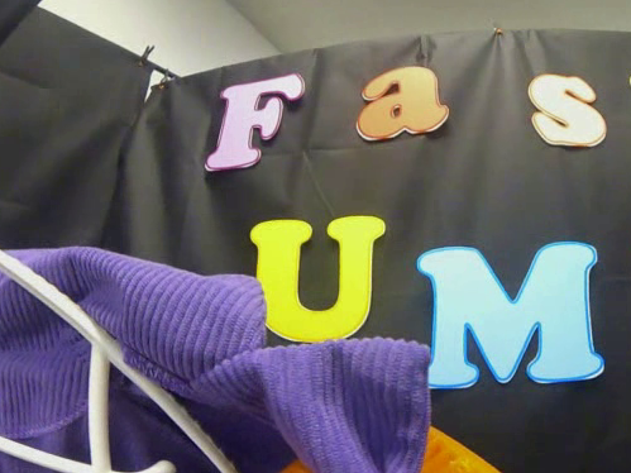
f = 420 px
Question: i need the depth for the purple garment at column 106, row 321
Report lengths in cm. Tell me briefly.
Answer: It's 13.0 centimeters away.

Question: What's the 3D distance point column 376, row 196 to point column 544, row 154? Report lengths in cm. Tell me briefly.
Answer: Roughly 41.2 centimeters in a straight line.

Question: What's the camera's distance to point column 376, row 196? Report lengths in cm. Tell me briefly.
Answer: The depth is 95.3 centimeters.

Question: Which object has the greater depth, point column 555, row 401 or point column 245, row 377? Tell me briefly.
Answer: Point column 555, row 401 is further.

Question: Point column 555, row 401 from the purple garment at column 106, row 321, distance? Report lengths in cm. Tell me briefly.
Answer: About 79.5 centimeters, straight-line.

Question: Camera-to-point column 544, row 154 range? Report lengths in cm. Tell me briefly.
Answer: Roughly 78.7 centimeters from the viewpoint.

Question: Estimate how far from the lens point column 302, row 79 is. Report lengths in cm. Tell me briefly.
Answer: Approximately 116.1 centimeters.

